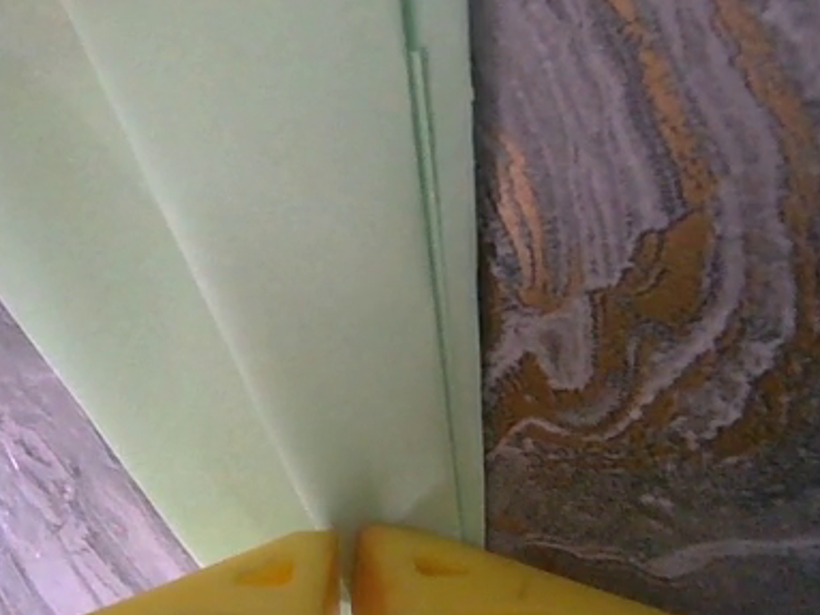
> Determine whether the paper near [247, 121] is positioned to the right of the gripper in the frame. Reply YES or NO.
NO
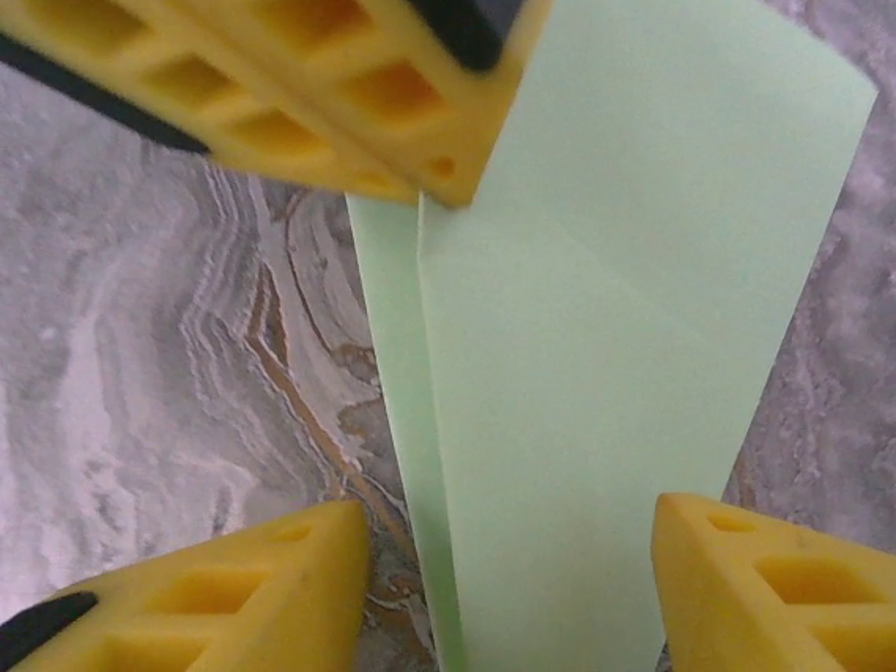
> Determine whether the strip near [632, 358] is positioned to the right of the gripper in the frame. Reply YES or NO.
YES
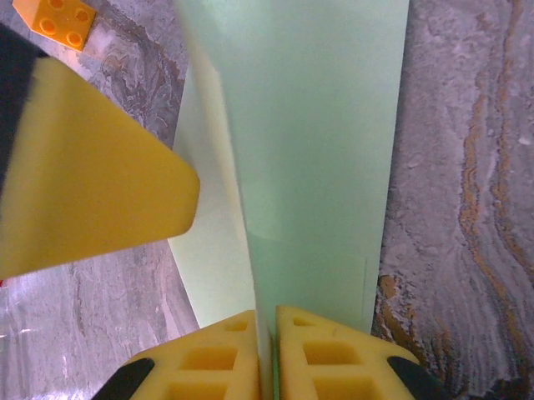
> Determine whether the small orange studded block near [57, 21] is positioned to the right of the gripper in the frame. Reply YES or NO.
NO
